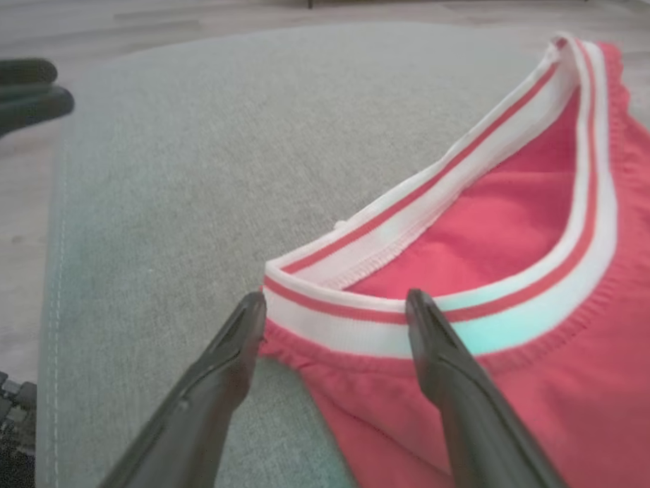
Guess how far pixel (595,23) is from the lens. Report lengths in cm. Looks like 191 centimeters.
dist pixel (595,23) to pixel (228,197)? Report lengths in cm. Approximately 258 centimeters.
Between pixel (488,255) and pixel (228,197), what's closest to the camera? Pretty sure it's pixel (488,255).
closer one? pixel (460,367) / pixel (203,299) It's pixel (460,367).
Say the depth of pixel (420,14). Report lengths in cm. I'd say 174 centimeters.
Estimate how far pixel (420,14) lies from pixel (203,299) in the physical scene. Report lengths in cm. Just about 201 centimeters.
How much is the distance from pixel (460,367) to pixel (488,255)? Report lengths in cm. I get 8 centimeters.
